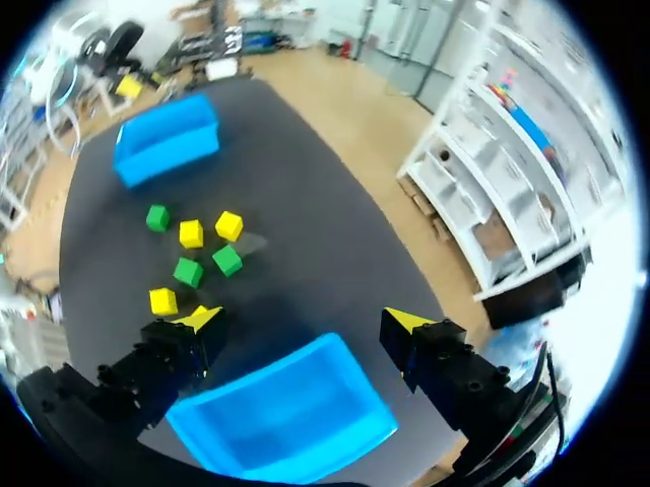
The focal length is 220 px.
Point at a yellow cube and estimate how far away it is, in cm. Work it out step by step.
Location: (229, 225)
Edges: (223, 238), (235, 214)
Size in the image = sqrt((235 - 223)^2 + (238 - 214)^2) = 27 px
True size ≈ 4.0 cm
Depth = focal length * true size / size in the image = 220 * 4.0 / 27 = 32.6 cm
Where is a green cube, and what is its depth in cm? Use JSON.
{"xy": [188, 273], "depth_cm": 25.4}
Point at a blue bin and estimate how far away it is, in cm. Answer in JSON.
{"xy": [299, 418], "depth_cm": 21.1}
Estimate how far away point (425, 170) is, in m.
1.30
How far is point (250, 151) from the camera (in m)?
0.41
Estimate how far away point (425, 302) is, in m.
0.32
